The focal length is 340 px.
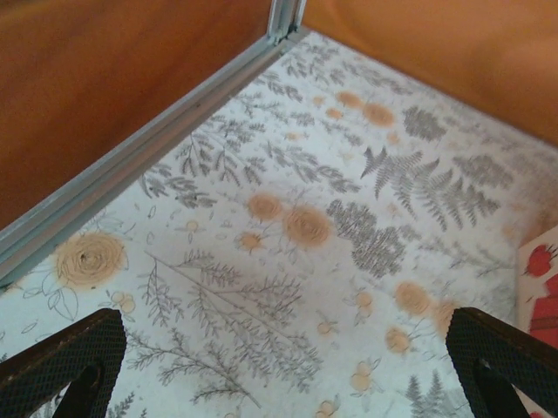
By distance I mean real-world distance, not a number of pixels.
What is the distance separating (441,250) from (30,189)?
366mm

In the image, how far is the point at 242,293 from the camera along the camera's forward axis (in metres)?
0.26

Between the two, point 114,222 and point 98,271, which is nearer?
point 98,271

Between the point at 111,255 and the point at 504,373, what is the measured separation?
0.824 ft

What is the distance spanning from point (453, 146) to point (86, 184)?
395 millimetres

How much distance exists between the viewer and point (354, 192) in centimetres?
33.5

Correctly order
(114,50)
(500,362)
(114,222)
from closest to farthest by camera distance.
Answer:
(500,362), (114,222), (114,50)

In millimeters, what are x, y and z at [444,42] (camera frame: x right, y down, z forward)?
(227, -229, 465)

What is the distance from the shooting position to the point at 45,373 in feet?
0.22

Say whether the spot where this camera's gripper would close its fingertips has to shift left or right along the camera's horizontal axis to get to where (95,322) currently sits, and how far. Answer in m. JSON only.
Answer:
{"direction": "left", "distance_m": 0.047}

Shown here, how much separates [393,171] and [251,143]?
0.15 m

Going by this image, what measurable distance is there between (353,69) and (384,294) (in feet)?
1.04

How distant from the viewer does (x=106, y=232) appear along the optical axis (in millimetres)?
263

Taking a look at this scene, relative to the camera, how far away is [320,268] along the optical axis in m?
0.28

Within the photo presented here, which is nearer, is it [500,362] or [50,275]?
[500,362]

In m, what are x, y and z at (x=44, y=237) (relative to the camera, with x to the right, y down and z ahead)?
(-0.179, 0.022, 0.256)

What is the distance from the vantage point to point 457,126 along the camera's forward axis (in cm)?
43.1

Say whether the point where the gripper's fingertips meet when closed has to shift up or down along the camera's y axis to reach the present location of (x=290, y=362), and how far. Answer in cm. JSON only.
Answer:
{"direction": "down", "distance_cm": 7.4}

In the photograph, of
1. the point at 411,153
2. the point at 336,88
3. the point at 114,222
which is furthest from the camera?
the point at 336,88

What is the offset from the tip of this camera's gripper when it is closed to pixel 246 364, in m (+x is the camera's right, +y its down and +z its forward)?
(-0.024, 0.073, 0.133)

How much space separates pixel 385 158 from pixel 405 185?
0.04 metres

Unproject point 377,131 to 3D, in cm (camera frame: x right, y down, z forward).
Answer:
(11.3, -8.8, 39.4)

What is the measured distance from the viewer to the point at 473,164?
1.293ft

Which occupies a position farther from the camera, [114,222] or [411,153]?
[411,153]

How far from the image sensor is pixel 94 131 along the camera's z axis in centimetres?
31.7

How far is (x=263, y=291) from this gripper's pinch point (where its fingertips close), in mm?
168

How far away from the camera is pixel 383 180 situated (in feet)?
1.15
